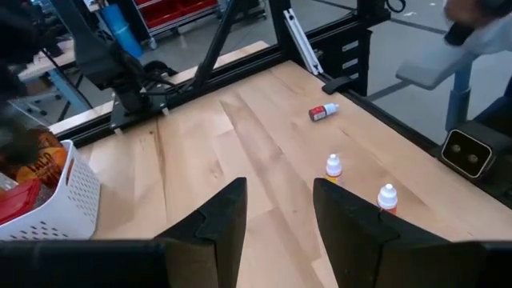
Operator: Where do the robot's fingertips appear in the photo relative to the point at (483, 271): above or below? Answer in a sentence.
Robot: The robot's fingertips appear above the point at (483, 271) in the photo.
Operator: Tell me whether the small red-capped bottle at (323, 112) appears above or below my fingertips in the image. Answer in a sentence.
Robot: In the image, the small red-capped bottle at (323, 112) is above the fingertips.
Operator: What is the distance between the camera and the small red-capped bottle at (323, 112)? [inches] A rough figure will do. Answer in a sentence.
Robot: The picture puts the small red-capped bottle at (323, 112) at a depth of 16 inches.
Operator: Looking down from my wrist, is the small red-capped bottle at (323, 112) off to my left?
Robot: no
